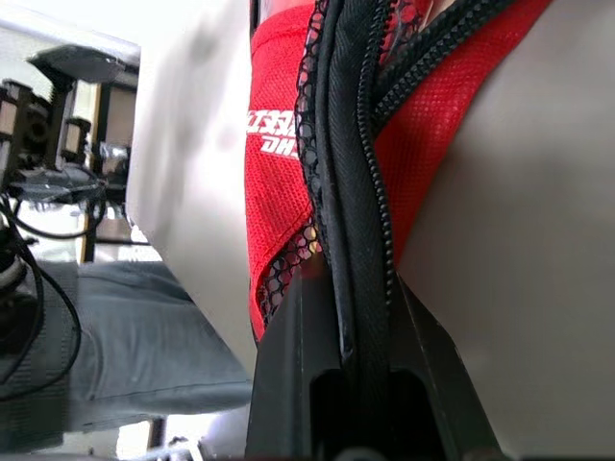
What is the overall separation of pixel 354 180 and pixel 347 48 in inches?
1.31

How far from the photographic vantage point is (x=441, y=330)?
0.07 metres

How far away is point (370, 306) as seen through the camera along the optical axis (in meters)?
0.07

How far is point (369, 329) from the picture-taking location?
0.07 m

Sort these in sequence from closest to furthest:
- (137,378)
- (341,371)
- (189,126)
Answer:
(341,371), (189,126), (137,378)

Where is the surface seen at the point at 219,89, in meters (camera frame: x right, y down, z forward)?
(-0.068, -0.113, 0.308)

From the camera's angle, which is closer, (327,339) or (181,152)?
(327,339)

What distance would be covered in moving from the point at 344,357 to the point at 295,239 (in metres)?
0.05

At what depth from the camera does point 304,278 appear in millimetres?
77

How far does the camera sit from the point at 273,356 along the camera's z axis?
2.54 inches

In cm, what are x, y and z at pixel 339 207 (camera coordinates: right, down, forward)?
(0.7, -0.4, 7.1)

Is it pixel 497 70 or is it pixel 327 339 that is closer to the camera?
pixel 327 339

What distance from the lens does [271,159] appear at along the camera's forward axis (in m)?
0.13

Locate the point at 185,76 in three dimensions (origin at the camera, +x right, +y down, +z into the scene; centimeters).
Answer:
(-12.2, -16.0, 39.6)

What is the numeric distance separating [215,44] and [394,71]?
281 mm

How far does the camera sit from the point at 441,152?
102mm

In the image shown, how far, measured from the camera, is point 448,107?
9.8 cm

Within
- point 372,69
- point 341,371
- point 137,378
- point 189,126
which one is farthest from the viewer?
point 137,378

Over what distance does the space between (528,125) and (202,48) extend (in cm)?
33.8

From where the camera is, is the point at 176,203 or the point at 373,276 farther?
the point at 176,203

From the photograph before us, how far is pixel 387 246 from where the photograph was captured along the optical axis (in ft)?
0.23

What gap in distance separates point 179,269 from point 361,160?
34.2cm

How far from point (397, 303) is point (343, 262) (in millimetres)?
14
